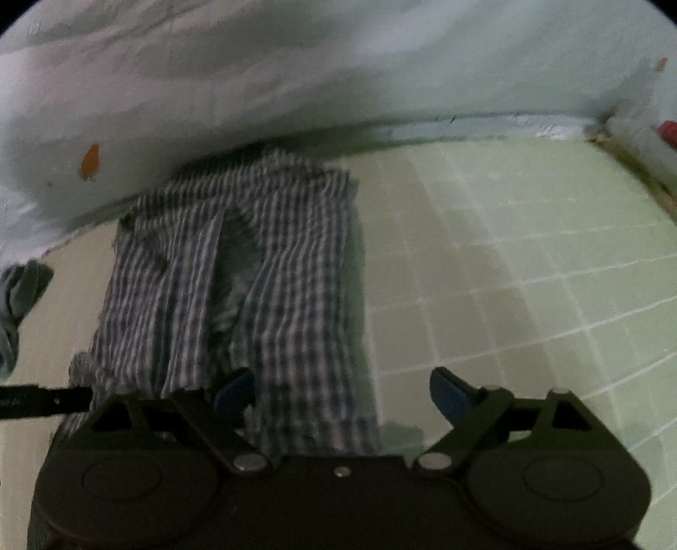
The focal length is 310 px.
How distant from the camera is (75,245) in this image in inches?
15.49

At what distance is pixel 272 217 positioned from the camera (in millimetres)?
275

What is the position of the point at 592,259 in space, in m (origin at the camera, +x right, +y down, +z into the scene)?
(0.225, -0.032, 0.222)

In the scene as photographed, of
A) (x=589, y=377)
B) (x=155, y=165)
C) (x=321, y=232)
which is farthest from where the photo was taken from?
(x=155, y=165)

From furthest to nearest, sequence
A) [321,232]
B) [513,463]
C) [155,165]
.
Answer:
1. [155,165]
2. [321,232]
3. [513,463]

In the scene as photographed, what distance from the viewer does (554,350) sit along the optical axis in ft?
0.604

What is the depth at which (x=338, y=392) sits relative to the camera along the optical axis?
0.174 m

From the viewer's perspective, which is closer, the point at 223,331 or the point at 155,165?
the point at 223,331

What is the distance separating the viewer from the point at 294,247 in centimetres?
25.2

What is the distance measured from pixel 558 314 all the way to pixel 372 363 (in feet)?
0.478

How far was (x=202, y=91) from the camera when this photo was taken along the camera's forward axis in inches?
11.03

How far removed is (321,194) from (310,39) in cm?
18.3

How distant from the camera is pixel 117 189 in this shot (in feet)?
1.193

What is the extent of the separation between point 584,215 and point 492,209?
0.110m

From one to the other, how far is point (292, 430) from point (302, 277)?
11.0 cm

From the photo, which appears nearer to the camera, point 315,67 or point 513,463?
point 513,463

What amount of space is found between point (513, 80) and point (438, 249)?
0.301m

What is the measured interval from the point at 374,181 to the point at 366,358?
205mm

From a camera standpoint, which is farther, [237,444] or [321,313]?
[321,313]

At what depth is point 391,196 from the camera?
30.6 centimetres

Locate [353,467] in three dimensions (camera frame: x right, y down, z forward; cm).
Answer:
(0.2, 3.4, 5.5)

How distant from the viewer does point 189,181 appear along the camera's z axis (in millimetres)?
339

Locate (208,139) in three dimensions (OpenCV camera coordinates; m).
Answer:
(-0.169, -0.192, 0.334)
